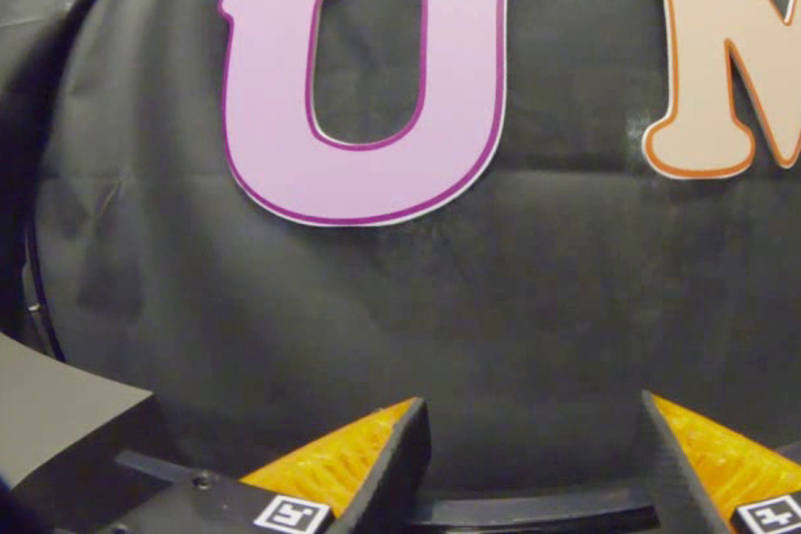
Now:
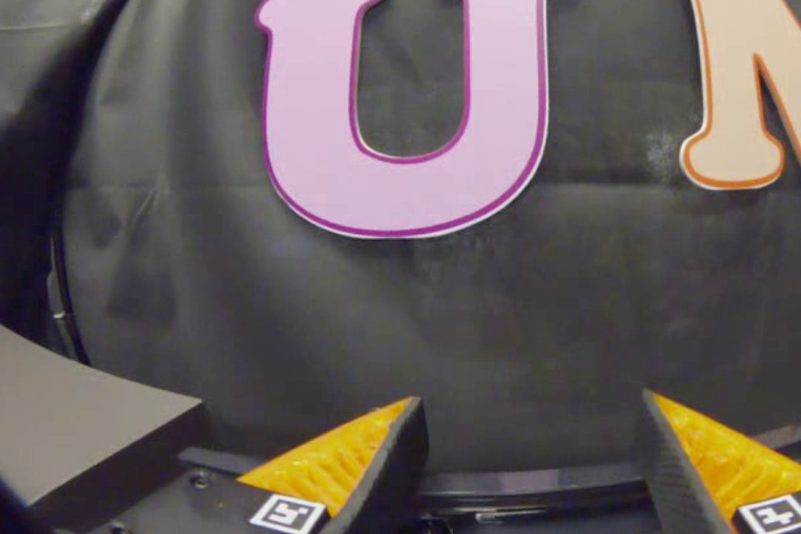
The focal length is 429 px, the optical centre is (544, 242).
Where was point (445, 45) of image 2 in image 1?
[404, 29]
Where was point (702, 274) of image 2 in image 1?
[667, 265]
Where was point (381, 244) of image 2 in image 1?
[338, 232]
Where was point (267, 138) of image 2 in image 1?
[227, 126]
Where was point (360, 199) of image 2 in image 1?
[317, 187]
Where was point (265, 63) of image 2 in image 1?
[226, 51]
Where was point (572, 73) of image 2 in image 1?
[533, 58]
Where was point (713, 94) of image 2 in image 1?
[680, 79]
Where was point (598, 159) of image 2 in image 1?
[558, 145]
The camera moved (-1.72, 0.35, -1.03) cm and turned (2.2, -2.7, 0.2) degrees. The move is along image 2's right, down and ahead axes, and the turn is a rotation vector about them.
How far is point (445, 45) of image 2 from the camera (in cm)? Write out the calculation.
In image 1: (404, 29)
Lens distortion: too large to triangulate
Depth by eye ~ 32.1 cm
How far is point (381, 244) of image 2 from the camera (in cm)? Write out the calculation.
In image 1: (338, 232)
Lens distortion: too large to triangulate
Depth by eye ~ 33.7 cm
